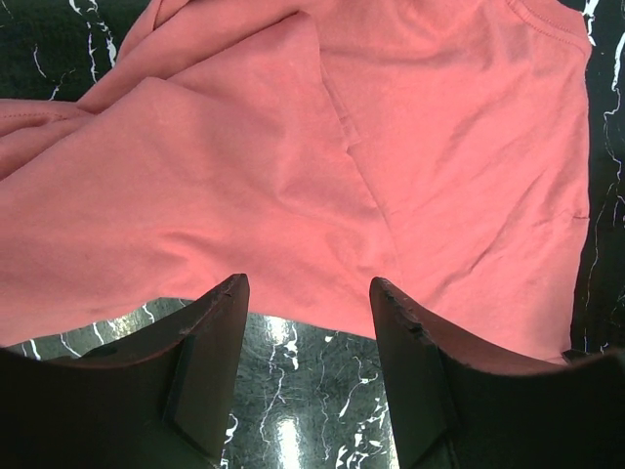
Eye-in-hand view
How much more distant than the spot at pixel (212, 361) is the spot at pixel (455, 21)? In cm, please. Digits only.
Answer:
17.4
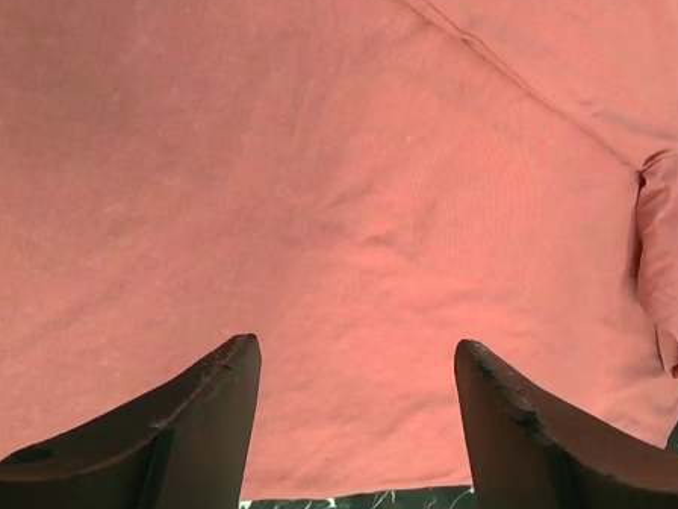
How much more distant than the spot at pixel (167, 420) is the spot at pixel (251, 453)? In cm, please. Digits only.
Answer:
18.0
